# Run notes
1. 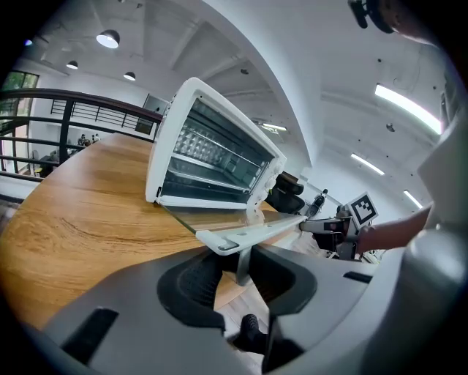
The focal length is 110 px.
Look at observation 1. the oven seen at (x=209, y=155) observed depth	49cm
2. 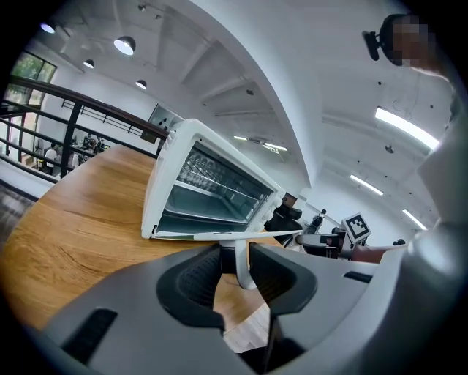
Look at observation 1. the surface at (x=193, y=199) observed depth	28cm
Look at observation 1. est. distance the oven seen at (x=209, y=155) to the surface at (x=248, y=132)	27cm
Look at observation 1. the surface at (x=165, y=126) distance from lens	16cm
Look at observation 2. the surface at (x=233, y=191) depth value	52cm
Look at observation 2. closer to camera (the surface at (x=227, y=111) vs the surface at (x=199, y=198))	The surface at (x=199, y=198)
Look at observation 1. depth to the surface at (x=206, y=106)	18cm
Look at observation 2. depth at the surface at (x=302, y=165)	293cm
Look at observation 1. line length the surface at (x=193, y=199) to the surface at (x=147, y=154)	45cm
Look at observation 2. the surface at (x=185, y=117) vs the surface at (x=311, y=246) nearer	The surface at (x=311, y=246)
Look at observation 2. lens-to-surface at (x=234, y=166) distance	25cm
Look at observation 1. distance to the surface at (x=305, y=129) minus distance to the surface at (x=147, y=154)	170cm
